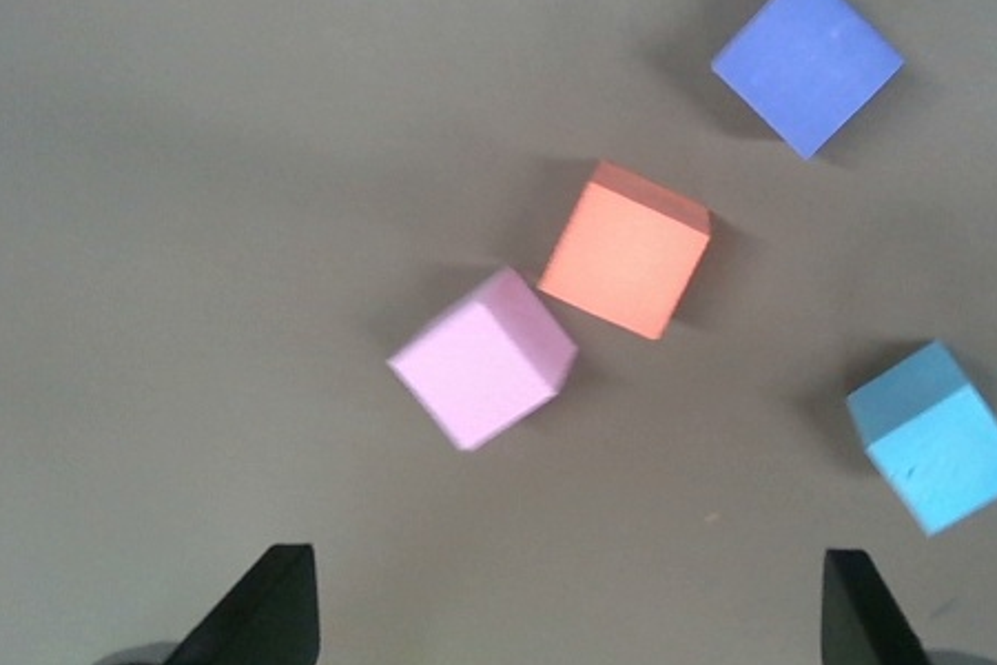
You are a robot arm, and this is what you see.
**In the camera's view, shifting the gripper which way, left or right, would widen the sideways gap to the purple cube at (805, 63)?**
Left

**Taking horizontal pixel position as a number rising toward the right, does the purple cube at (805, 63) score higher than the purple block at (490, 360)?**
Yes

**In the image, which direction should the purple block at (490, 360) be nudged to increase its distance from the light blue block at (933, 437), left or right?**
Left

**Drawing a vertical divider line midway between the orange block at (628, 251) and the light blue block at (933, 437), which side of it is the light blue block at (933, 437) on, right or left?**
Right

